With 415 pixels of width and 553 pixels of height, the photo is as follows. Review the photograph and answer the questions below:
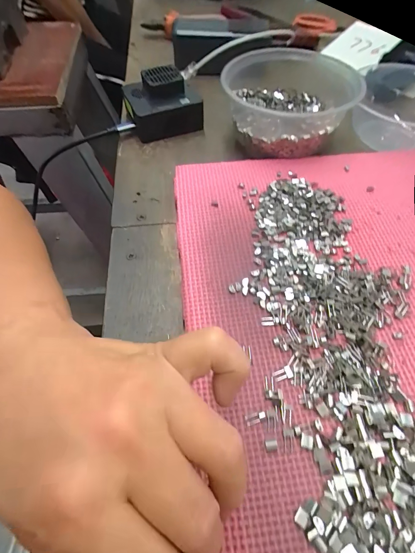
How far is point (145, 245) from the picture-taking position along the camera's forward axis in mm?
270

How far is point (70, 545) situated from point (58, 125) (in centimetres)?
58.1

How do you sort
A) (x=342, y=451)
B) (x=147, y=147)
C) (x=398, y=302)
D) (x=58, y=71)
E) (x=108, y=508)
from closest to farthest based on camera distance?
(x=108, y=508) < (x=342, y=451) < (x=398, y=302) < (x=147, y=147) < (x=58, y=71)

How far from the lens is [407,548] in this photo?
0.477 feet

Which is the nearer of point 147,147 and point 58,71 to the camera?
point 147,147

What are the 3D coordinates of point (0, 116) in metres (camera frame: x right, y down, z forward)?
(-0.336, -0.260, 0.500)

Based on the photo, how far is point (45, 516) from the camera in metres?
0.088

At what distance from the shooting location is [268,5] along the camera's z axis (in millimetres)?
660

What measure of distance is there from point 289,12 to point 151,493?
853 millimetres

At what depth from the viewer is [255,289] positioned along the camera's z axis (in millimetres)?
225

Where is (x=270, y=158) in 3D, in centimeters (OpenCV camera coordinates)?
(6.4, -12.1, 31.6)

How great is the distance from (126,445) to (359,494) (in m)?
0.132

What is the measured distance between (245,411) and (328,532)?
66 mm

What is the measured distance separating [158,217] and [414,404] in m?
0.239

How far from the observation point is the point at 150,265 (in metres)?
0.259

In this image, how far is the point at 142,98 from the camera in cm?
34.9

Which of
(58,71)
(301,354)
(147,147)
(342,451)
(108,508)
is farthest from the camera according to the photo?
(58,71)

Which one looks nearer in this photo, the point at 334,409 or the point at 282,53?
the point at 334,409

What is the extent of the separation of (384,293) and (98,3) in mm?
1212

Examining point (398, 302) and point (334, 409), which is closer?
point (334, 409)

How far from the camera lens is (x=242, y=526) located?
15.4 cm

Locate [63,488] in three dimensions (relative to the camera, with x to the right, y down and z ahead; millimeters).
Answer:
(-42, 62, 90)

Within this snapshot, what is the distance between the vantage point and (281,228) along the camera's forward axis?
258 mm
